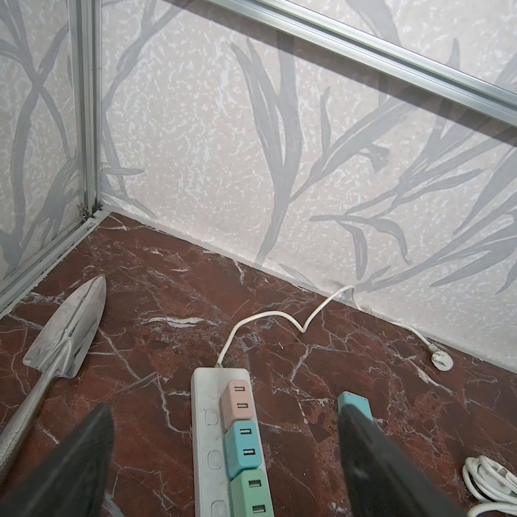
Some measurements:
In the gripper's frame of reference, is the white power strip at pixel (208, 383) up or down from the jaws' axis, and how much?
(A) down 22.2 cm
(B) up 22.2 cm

A

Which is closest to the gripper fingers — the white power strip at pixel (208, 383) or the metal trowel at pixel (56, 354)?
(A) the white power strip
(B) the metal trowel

A

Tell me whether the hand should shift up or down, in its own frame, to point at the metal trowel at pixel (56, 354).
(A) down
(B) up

A

